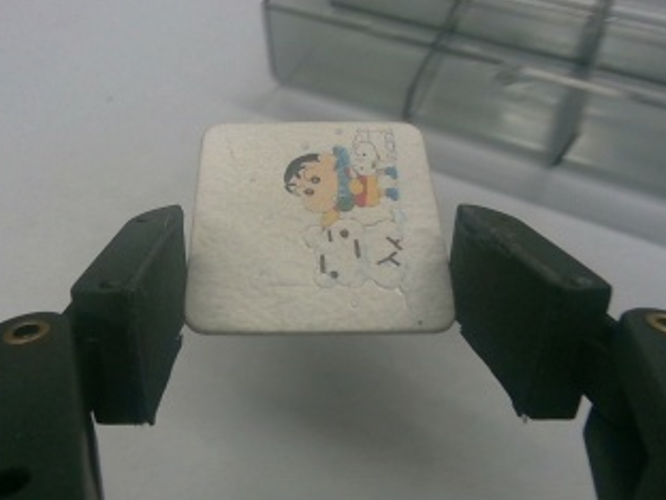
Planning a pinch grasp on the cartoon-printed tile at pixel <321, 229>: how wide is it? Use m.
0.051 m.
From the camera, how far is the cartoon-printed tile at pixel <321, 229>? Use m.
0.095 m.
